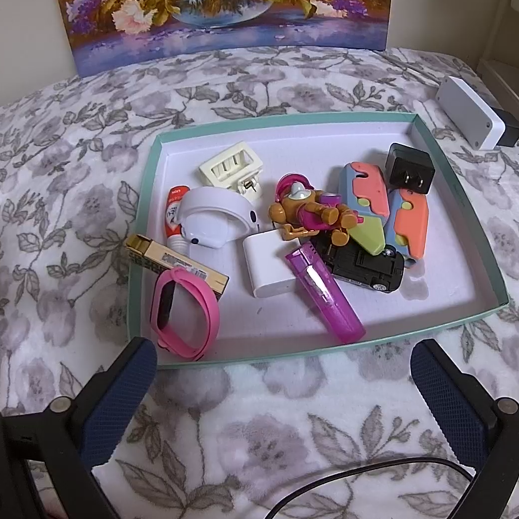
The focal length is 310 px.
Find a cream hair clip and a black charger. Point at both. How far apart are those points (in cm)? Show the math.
Cream hair clip: at (231, 166), depth ≈ 26.6 cm
Black charger: at (410, 168), depth ≈ 24.2 cm
Difference across the image ≈ 15.7 cm
Depth difference = 26.6 − 24.2 = 2.4 cm
Straight-line distance = √(difference across the image² + depth difference²) = √(15.7² + 2.4²) = 15.9 cm
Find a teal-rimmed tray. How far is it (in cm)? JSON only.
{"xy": [452, 180], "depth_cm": 26.4}
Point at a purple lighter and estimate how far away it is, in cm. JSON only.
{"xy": [325, 293], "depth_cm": 20.6}
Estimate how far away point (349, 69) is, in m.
0.40
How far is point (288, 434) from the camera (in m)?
0.19
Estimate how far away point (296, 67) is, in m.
0.39
